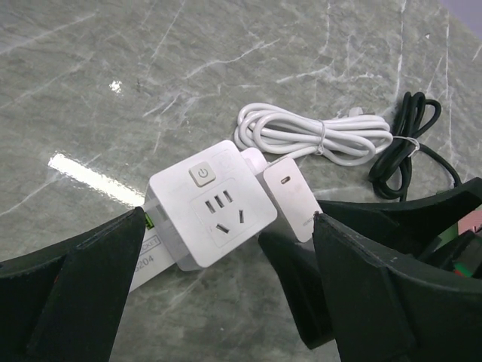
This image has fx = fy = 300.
Q1. Is the white socket cube at x=211, y=215 further left than the gripper is?
A1. yep

Q2. Given the gripper's current pointing direction, how far ahead of the fingertips is the white socket cube at x=211, y=215?
A2. approximately 1.1 cm

Q3. Please report the distance between the fingertips and the white charger plug at x=290, y=197.
A3. approximately 6.2 cm

